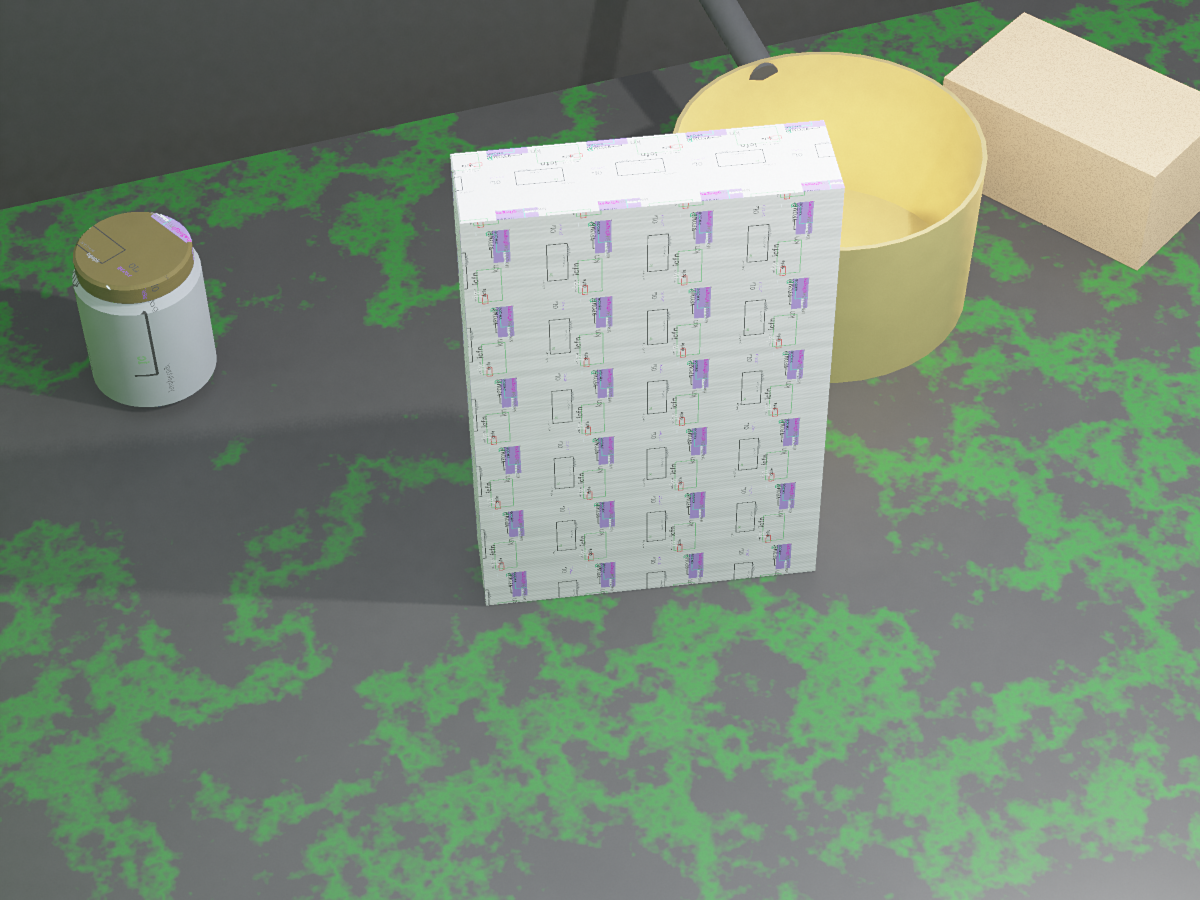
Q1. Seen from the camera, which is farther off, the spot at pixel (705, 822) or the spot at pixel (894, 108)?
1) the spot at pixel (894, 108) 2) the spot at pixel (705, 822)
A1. 1)

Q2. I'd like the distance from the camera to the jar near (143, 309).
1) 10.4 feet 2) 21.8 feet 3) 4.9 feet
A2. 3)

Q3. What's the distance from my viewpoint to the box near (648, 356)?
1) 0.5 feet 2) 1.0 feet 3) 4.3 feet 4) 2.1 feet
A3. 3)

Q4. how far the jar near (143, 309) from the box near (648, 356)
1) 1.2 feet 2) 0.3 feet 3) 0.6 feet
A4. 1)

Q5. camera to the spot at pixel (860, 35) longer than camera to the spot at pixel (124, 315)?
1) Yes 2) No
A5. 1)

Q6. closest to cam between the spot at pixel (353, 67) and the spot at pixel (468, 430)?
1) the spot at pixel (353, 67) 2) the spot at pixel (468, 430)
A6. 2)

